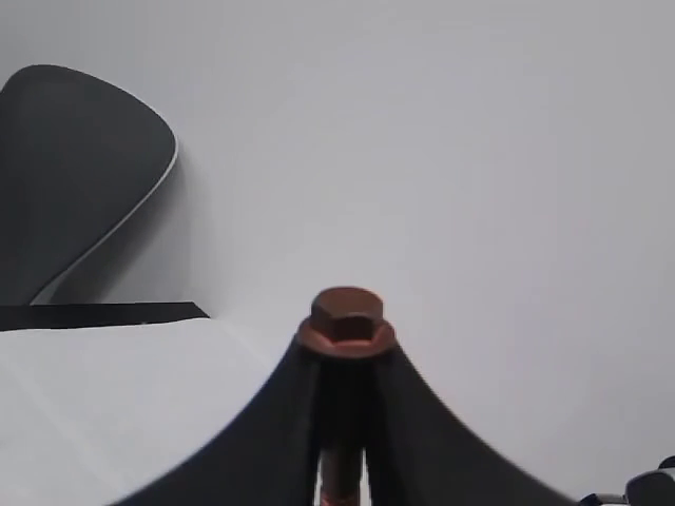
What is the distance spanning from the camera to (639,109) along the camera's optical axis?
0.62 m

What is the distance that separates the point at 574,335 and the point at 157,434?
50.3cm

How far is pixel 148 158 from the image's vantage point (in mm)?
953

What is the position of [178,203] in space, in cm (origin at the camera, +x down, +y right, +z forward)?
(-5.0, -30.2, 98.7)

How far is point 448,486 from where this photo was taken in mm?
63

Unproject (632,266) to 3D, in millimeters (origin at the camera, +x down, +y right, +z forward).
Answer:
(42, 348, 622)

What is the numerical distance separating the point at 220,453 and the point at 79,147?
1054 millimetres

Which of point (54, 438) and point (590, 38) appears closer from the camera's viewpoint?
point (54, 438)

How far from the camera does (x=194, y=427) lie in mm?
612

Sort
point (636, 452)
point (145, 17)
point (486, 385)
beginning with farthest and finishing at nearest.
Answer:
point (145, 17), point (486, 385), point (636, 452)

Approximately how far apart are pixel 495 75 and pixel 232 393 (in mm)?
564

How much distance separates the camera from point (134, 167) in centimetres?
94.7

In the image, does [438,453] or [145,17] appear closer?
[438,453]

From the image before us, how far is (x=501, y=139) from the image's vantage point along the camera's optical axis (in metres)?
0.70

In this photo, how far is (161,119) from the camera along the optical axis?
3.319ft

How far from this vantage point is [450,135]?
29.00 inches

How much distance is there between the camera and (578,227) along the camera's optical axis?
65.2 centimetres

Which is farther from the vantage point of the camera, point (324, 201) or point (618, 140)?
point (324, 201)

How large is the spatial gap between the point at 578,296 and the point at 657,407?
0.15 metres

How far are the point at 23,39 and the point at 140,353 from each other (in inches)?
37.96

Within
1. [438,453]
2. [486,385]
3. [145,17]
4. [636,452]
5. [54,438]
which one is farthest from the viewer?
[145,17]

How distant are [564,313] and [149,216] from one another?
0.76 metres

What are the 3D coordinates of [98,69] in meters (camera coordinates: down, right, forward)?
(-0.345, -0.512, 1.122)
